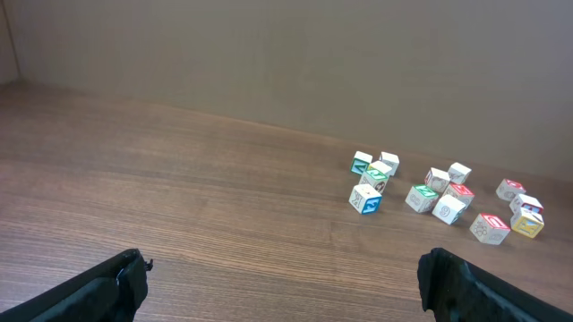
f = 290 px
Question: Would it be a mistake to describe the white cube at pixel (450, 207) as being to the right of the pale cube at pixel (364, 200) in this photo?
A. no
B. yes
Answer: A

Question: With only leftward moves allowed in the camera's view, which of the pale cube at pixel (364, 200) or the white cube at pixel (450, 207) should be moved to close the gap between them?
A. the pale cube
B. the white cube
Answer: B

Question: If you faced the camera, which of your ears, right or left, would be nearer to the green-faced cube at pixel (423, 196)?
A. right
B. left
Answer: B

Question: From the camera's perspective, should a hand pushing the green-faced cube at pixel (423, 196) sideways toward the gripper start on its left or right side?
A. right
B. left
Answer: A

